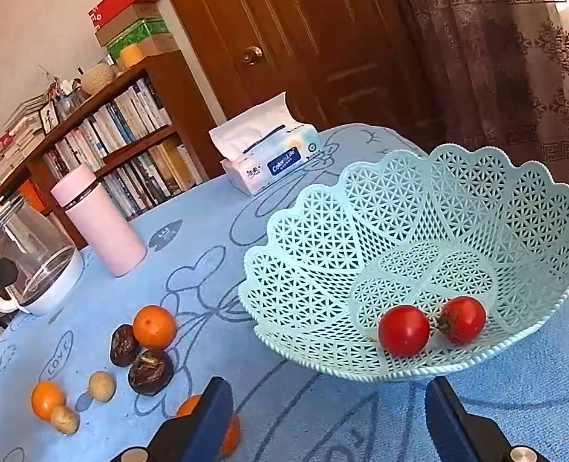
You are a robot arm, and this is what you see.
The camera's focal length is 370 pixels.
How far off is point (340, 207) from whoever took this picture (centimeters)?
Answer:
30.2cm
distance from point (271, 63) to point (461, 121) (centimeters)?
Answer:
71.3cm
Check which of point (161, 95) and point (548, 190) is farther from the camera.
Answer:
Point (161, 95)
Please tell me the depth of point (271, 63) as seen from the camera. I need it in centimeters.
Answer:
126.3cm
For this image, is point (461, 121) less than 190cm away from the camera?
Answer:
Yes
